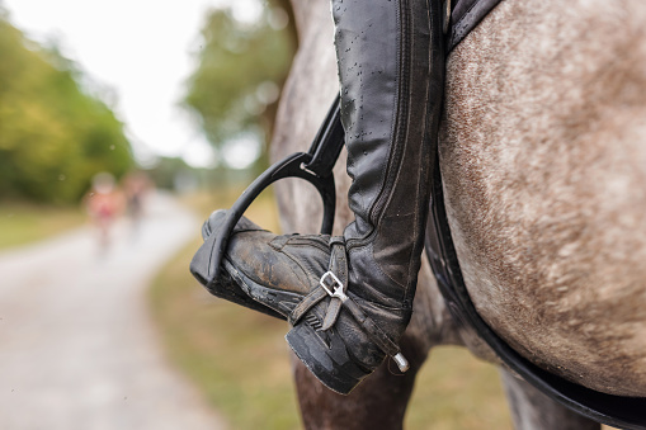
[request] Straight-line distance, the spur strap at (342, 299) to the boot heel at (325, 357)?
[reply] Roughly 1.8 in
[request] how long the stirrup is?
[reply] Roughly 6.8 in
